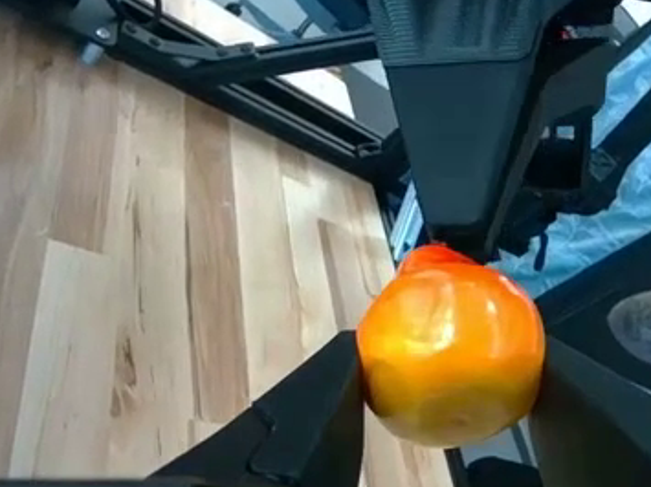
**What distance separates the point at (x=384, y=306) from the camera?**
0.096 metres

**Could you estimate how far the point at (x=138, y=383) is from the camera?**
0.346 metres

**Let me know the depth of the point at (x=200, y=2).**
0.658 metres

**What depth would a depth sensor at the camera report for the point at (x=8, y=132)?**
0.395 metres

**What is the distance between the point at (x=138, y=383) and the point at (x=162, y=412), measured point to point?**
0.021 metres

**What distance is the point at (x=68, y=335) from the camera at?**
0.338 metres

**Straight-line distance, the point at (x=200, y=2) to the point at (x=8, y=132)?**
0.330 metres

